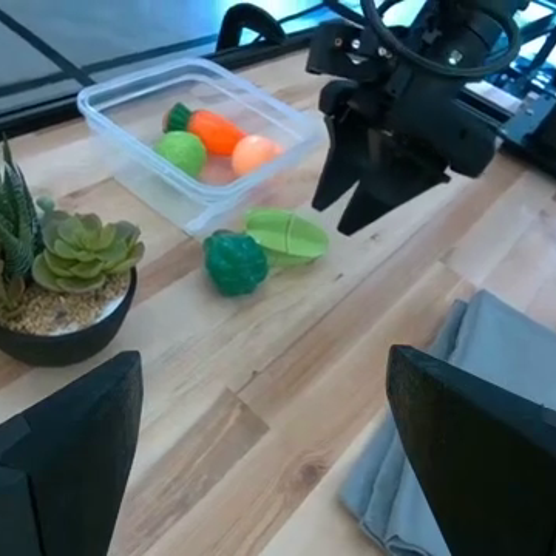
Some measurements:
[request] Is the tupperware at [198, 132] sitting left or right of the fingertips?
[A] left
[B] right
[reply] [A] left
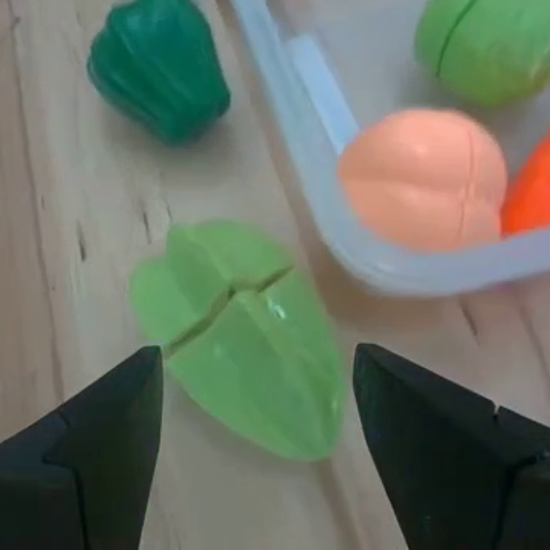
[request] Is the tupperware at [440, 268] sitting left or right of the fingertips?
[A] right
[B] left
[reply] [A] right
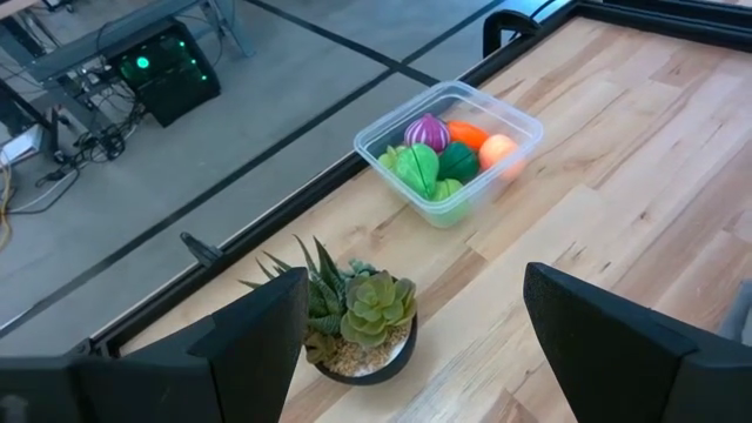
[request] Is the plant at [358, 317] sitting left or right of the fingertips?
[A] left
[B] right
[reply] [A] left
